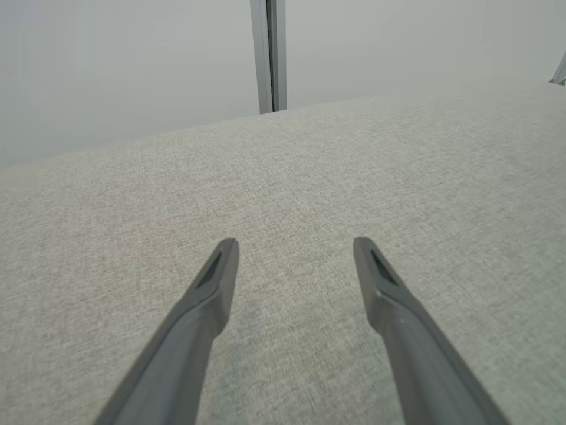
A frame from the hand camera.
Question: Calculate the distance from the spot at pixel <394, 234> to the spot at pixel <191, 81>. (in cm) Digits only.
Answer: 52.2

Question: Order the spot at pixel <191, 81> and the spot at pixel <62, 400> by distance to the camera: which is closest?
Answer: spot at pixel <62, 400>

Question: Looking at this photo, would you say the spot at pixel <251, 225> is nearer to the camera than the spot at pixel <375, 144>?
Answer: yes

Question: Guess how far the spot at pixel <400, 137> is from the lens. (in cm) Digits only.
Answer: 25.1

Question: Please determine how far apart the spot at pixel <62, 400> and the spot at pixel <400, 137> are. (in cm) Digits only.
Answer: 27.2

